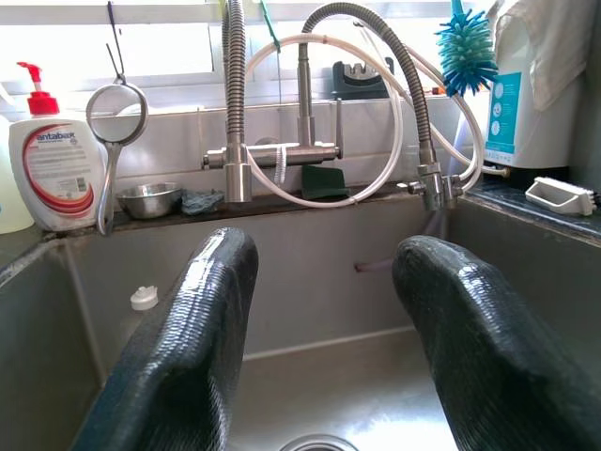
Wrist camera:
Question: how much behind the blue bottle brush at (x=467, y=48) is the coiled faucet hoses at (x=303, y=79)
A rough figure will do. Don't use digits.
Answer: Seventy-two millimetres

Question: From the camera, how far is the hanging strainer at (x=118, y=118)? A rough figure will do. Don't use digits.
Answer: Four hundred seventy-eight millimetres

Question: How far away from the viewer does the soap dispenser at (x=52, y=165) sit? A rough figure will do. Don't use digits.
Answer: Four hundred thirty-six millimetres

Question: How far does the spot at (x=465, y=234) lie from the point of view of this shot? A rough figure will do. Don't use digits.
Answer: Five hundred eleven millimetres

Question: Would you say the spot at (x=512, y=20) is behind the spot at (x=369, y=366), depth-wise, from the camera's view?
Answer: Nope

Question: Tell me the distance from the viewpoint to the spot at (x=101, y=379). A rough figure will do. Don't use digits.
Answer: Four hundred ninety-five millimetres

